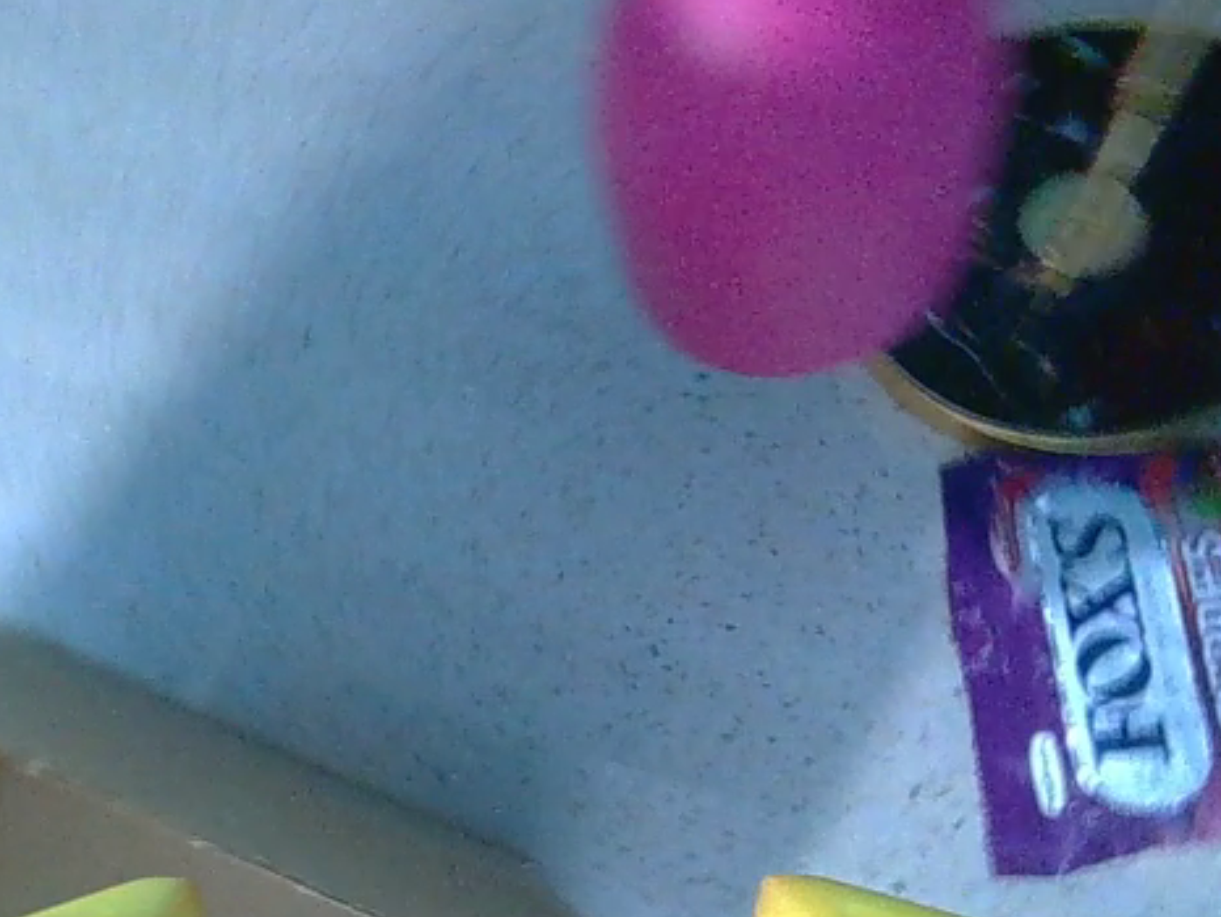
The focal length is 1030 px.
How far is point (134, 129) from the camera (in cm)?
50.1
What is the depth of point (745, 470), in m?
0.377
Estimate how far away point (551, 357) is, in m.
0.410
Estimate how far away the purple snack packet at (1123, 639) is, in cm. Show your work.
True size ≈ 12.0 cm
Edges: (1119, 456), (1129, 852)
Apparent size = sqrt((1129 - 1119)^2 + (852 - 456)^2) = 396 px
Depth = focal length * true size / apparent size = 1030 * 12.0 / 396 = 31.2 cm
